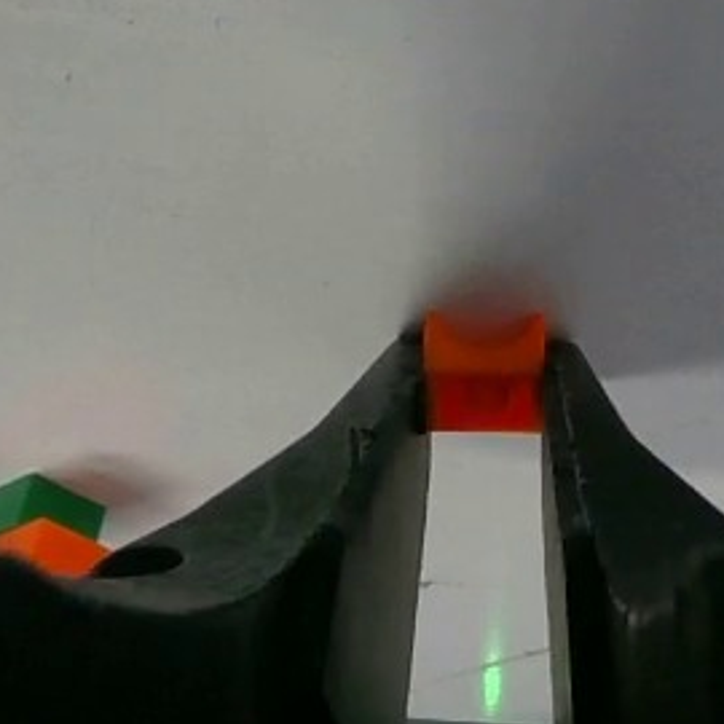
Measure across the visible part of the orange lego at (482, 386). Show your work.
Physical size ~ 1.7 cm
Edges: (481, 429), (486, 309)
Size in the image = sqrt((486 - 481)**2 + (429 - 309)**2) = 120 px
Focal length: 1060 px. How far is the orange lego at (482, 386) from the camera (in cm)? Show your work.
Distance from the camera = focal length * physical size / size in the image = 1060 * 1.7 / 120 = 15.0 cm
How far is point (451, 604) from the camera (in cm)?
21.8
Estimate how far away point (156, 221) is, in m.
0.13
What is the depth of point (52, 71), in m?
0.11
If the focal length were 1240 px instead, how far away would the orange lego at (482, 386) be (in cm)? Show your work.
Distance from the camera = focal length * physical size / size in the image = 1240 * 1.7 / 120 = 17.6 cm
